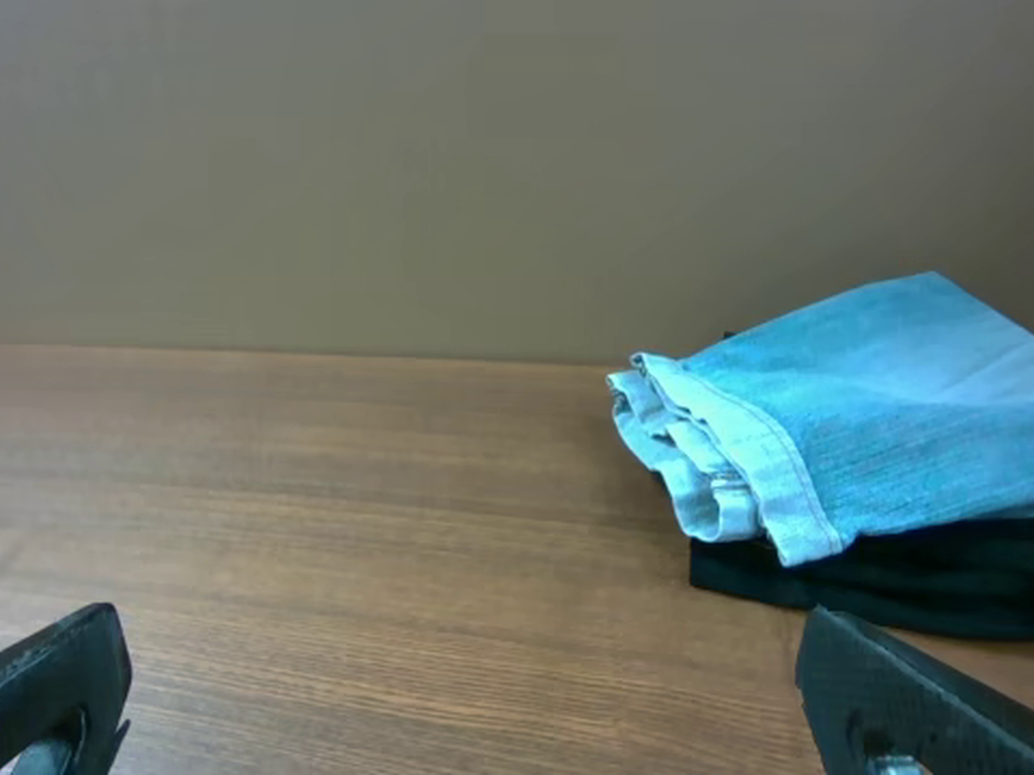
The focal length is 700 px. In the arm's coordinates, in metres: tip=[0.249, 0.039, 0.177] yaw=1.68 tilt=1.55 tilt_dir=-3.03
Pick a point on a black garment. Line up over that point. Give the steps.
Black garment: pixel (959, 580)
Spot straight below the gripper: below the image
Error right in the image: about 0.227 m
Error up in the image: about 0.195 m
Image right, in the arm's axes = (cos(yaw), sin(yaw)) = (cos(1.68), sin(1.68)) = (-0.109, 0.994)
Image up, in the arm's axes = (-sin(yaw), cos(yaw)) = (-0.994, -0.109)
Move = error right * image right + error up * image up = 0.227 * (-0.109, 0.994) + 0.195 * (-0.994, -0.109) = (-0.219, 0.204) m
Goal = tip + move = (0.249, 0.039) + (-0.219, 0.204) = (0.030, 0.243) m
Length of the move = sqrt((-0.219)^2 + 0.204^2) = 0.299 m
Lined up before moving (within 0.02 m)? 0.299 >= 0.02, so no
